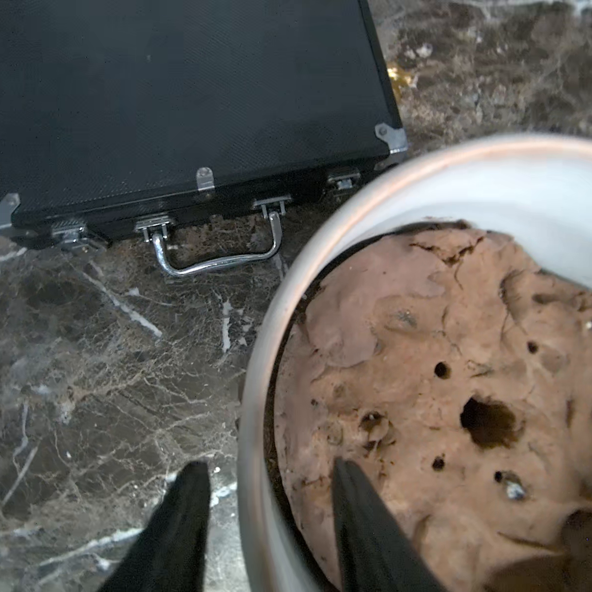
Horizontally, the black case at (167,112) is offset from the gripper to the left.
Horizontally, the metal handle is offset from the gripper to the left.
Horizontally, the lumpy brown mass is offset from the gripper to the right.
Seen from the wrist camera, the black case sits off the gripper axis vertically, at nine centimetres up.
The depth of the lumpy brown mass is fifteen centimetres.
